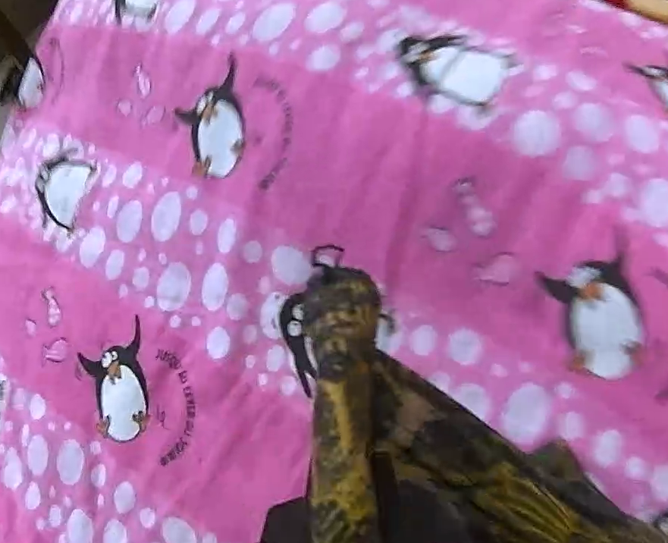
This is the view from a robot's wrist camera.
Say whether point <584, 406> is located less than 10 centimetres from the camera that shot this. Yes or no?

no

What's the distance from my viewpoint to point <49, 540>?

The distance between the lens and point <49, 540> is 19 centimetres.

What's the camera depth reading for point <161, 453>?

The range from the camera to point <161, 453> is 20 centimetres.

